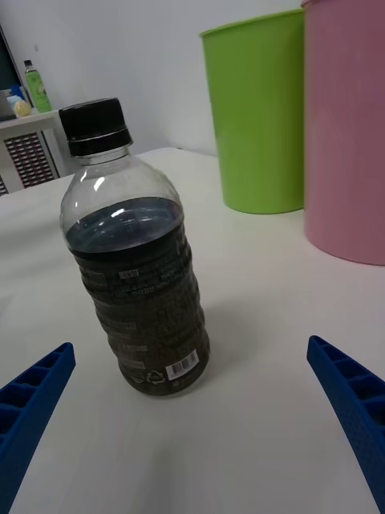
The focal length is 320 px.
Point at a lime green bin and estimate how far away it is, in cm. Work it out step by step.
Position in the image: (256, 81)
Edge pixels: (251, 19), (278, 212)
Size in the image = √((278 - 251)² + (212 - 19)²) = 195 px
Actual size ≈ 21.9 cm
Distance = focal length · actual size / size in the image = 320 · 21.9 / 195 = 35.9 cm
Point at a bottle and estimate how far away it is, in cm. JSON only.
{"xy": [126, 230], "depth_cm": 15.3}
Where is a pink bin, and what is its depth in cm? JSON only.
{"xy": [344, 59], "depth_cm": 23.7}
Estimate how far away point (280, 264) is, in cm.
33.1
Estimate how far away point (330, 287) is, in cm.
28.8
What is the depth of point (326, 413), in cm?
19.1
